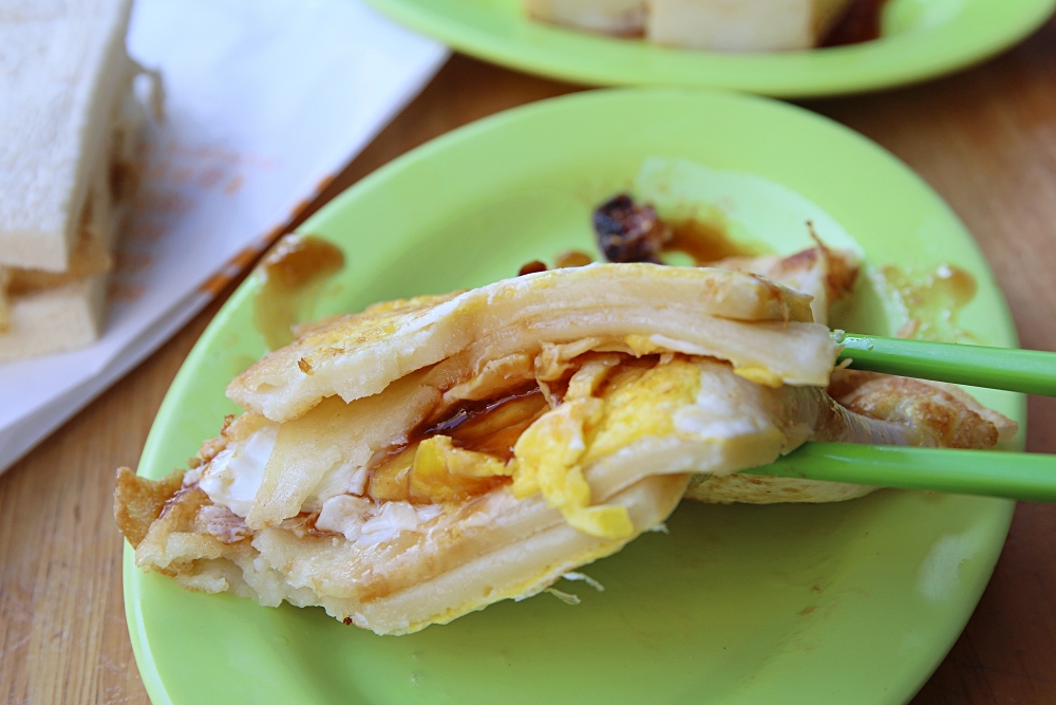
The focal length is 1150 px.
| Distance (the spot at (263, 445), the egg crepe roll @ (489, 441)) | 4.0 cm |
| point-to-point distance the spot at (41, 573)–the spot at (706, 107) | 17.0 cm |
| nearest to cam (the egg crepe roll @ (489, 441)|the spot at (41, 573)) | the egg crepe roll @ (489, 441) |
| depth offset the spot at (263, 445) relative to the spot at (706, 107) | -7.3 cm |
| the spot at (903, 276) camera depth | 22.3 cm |
